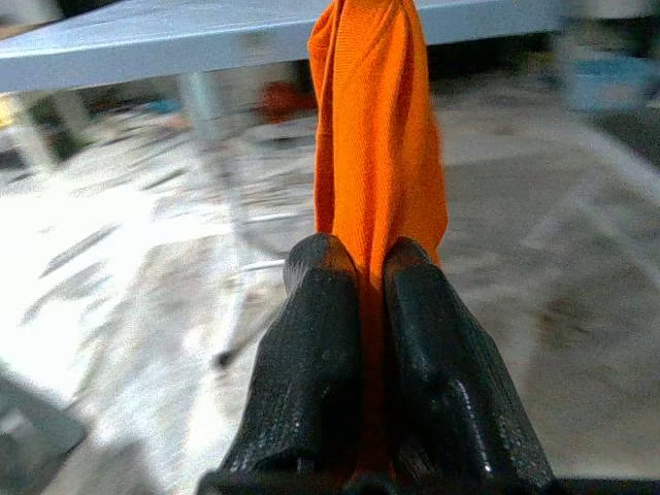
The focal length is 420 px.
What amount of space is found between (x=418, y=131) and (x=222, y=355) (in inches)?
37.63

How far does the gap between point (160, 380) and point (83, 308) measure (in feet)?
1.31

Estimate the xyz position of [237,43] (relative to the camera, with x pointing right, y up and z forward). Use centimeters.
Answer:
(-11.0, 24.0, 50.1)

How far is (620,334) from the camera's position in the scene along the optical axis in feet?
2.94

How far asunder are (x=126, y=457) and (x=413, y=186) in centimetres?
97.2

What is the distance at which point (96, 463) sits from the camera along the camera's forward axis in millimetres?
846

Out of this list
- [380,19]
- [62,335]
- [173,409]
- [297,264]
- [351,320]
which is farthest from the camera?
[62,335]

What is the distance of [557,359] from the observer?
873 mm

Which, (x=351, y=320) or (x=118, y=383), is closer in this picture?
(x=351, y=320)

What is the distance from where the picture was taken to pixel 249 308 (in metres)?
1.11

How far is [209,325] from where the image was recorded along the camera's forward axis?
108.1 centimetres

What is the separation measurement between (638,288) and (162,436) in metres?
1.12

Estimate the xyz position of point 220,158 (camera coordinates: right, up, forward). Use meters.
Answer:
(-0.247, 0.193, 0.949)

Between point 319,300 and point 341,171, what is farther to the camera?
point 341,171

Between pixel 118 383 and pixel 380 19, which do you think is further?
pixel 118 383

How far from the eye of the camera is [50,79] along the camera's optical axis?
518 mm

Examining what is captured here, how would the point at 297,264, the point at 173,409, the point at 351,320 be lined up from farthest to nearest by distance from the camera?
1. the point at 173,409
2. the point at 297,264
3. the point at 351,320

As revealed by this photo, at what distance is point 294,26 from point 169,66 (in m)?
0.16

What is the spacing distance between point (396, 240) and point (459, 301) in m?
0.02

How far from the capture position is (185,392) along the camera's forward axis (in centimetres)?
93.8

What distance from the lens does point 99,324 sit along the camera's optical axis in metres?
1.13

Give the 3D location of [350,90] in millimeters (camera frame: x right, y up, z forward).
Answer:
(5, 38, 105)

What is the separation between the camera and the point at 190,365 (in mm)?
992
